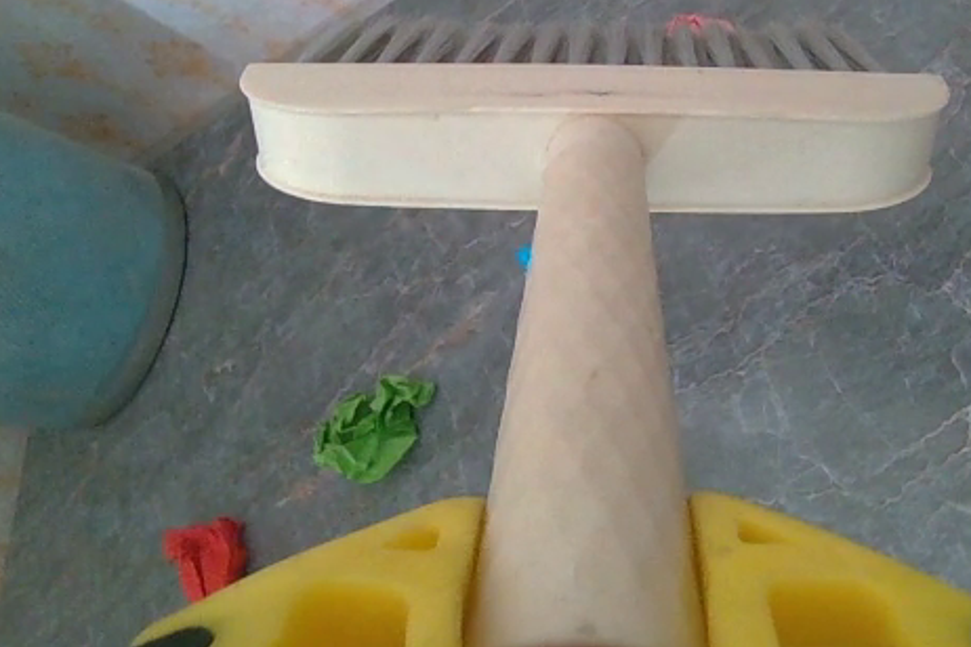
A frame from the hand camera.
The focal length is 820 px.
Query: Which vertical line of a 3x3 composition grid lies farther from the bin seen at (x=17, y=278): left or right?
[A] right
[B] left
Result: A
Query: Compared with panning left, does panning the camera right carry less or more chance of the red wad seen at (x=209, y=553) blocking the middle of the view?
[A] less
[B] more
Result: A
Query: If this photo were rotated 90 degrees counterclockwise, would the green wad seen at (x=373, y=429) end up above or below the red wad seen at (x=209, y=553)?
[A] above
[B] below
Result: A
